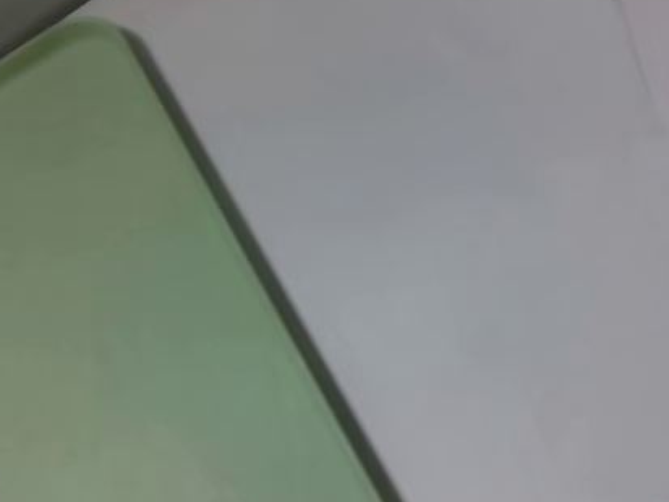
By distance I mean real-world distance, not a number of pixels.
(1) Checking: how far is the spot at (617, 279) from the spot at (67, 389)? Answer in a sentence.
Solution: I get 28.9 cm.
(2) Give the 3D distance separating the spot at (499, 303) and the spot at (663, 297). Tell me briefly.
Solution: roughly 7.4 cm
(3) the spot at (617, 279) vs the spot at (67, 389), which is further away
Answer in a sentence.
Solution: The spot at (67, 389) is the more distant one.
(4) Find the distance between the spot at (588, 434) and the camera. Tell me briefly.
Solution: Somewhere near 42.5 cm.
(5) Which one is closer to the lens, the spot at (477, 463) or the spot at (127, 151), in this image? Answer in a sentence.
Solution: That would be the spot at (477, 463).
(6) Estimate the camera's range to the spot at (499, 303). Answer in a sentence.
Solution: I'd estimate 46.9 cm.
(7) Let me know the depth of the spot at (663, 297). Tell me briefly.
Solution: Depth: 44.0 cm.
